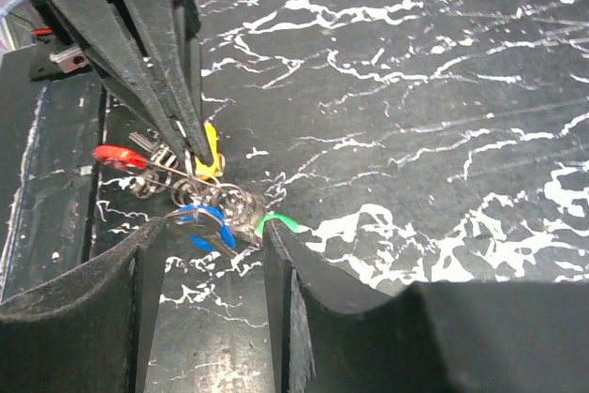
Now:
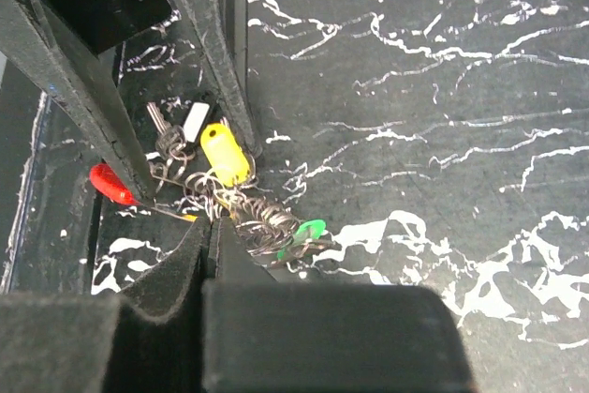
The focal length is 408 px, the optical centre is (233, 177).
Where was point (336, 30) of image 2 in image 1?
[299, 64]
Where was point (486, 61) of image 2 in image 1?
[423, 81]
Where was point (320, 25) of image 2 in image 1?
[285, 61]
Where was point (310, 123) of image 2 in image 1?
[284, 139]
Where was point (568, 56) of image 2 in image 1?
[485, 75]
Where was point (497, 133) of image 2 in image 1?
[440, 136]
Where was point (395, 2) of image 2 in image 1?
[346, 40]
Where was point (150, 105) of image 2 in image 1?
[135, 133]
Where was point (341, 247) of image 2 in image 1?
[321, 239]
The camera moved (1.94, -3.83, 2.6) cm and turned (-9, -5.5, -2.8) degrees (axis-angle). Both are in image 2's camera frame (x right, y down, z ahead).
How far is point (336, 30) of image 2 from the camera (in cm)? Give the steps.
In image 1: (299, 64)
Lens distortion: small
With the camera's turn undone = (299, 64) rotated by (9, 5.5, 2.8) degrees = (353, -7)
Parallax in y = -7 - 30 = -37 px
Pixels from centre = -7 - 177 = -184 px
Depth = (focal length * move down - pixels from centre * move ahead) / parallax = (408 * (-3.83) - (-184) * 2.6) / (-37) = (-1562.64 - (-478.4)) / (-37) = -1084.24 / (-37) = 29.3 cm
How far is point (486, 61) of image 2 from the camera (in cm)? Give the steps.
In image 1: (423, 81)
Lens distortion: small
With the camera's turn undone = (423, 81) rotated by (9, 5.5, 2.8) degrees = (491, 14)
Parallax in y = 14 - 61 = -47 px
Pixels from centre = 14 - 177 = -163 px
Depth = (focal length * move down - pixels from centre * move ahead) / parallax = (408 * (-3.83) - (-163) * 2.6) / (-47) = (-1562.64 - (-423.8)) / (-47) = -1138.84 / (-47) = 24.2 cm
